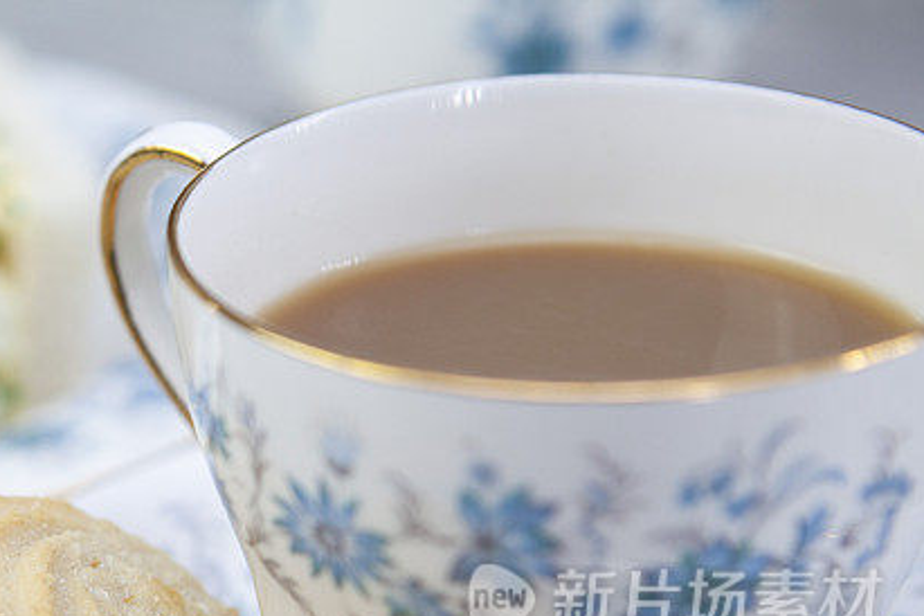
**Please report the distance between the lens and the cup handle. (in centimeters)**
38.2 centimeters or so.

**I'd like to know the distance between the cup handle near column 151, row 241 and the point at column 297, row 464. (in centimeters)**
It's about 7.7 centimeters.

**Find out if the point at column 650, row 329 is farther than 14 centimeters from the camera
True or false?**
true

